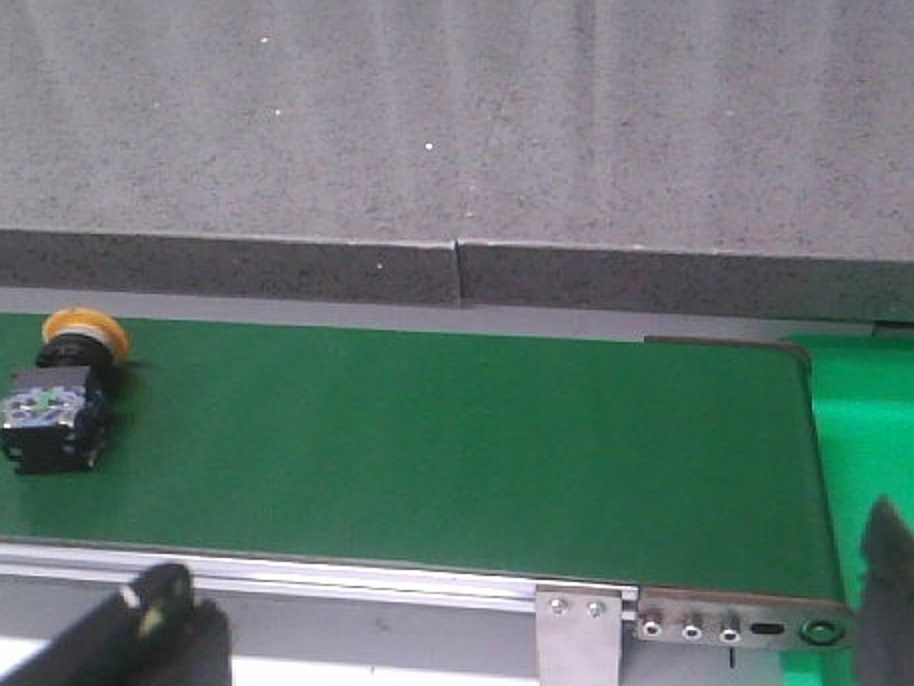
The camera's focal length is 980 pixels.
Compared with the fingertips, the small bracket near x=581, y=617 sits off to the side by 22mm right.
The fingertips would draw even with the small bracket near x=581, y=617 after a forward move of 226mm.
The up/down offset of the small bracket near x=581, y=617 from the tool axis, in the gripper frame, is 159mm down.
